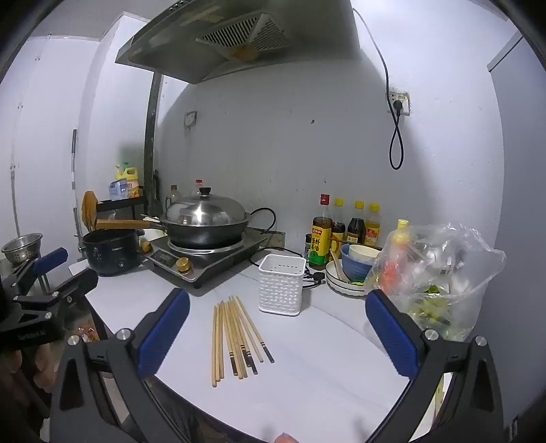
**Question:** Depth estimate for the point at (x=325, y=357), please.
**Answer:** around 13.4 inches

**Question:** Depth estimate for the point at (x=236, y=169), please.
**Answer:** around 36.5 inches

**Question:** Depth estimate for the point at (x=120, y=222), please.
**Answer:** around 19.6 inches

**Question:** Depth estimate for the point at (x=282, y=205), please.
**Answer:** around 34.2 inches

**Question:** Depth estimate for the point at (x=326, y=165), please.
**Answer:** around 29.7 inches

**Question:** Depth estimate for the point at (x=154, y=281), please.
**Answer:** around 22.3 inches

